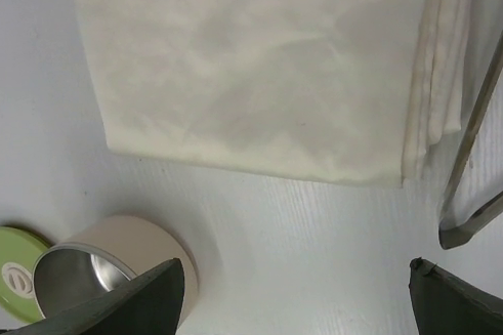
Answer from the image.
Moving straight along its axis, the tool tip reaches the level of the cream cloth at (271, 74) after 0.136 m.
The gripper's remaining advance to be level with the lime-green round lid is 0.138 m.
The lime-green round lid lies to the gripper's left.
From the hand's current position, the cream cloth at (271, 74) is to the left.
